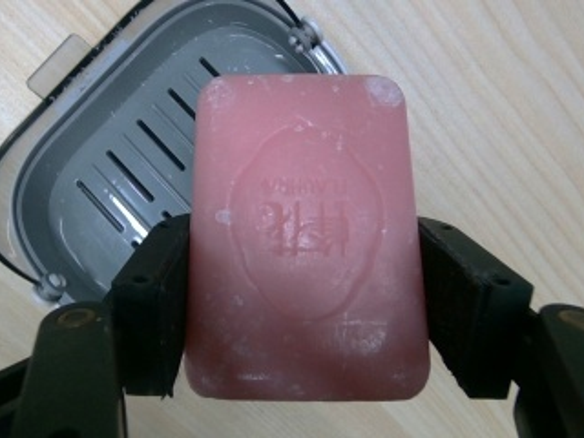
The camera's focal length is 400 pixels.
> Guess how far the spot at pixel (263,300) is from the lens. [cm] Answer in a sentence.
Along the camera's viewing axis, the spot at pixel (263,300) is 8.4 centimeters out.
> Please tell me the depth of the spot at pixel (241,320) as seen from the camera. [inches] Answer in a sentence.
The camera is separated from the spot at pixel (241,320) by 3.3 inches.
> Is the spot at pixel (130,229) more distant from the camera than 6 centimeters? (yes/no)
Yes
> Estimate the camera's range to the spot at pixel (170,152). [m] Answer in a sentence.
The spot at pixel (170,152) sits 0.146 meters from the camera.
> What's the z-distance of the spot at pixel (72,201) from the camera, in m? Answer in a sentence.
The spot at pixel (72,201) sits 0.143 meters from the camera.
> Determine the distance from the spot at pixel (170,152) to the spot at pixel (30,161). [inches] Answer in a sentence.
The Euclidean distance from the spot at pixel (170,152) to the spot at pixel (30,161) measures 1.9 inches.
